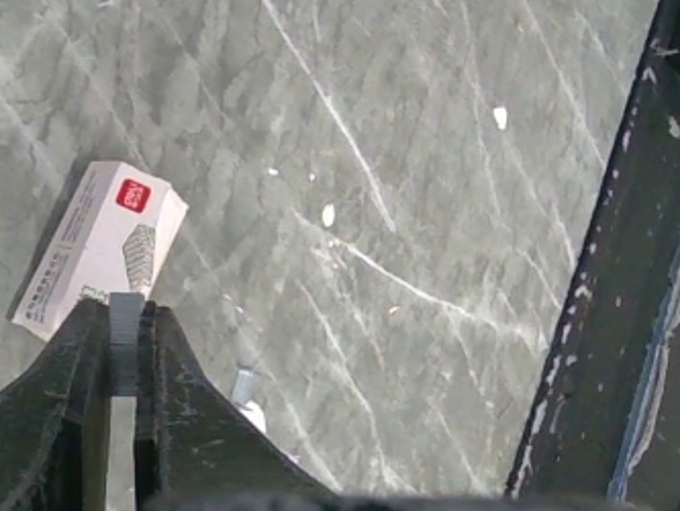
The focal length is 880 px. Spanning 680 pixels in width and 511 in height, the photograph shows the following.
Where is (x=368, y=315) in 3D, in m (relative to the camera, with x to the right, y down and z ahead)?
(0.009, 0.022, 0.335)

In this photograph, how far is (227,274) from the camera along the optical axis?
29.3 cm

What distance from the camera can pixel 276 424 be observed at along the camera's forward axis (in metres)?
0.30

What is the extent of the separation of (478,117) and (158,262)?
0.585 ft

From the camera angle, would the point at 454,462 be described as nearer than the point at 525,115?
Yes

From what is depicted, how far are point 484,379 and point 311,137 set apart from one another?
5.02 inches

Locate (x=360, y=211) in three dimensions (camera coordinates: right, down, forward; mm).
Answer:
(6, -16, 334)

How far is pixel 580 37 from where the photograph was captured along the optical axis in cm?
43.2

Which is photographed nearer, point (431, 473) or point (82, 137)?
point (82, 137)

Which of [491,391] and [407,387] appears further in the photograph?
[491,391]

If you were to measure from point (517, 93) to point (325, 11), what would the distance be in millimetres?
109

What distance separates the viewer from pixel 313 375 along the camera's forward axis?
0.32 m

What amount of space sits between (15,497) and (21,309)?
0.600ft

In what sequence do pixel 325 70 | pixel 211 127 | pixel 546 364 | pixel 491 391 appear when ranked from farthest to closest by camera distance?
pixel 546 364
pixel 491 391
pixel 325 70
pixel 211 127

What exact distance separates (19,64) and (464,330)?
20.7 centimetres

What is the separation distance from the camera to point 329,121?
326mm

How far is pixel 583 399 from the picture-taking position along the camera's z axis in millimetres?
417

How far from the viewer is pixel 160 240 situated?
0.830 feet

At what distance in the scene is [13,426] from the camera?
0.09 metres

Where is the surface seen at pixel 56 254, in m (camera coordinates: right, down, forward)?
(-0.081, 0.000, 0.244)

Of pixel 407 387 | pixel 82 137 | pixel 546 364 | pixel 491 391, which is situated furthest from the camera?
pixel 546 364

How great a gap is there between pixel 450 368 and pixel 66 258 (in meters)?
0.18

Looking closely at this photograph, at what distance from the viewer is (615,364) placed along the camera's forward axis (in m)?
0.43
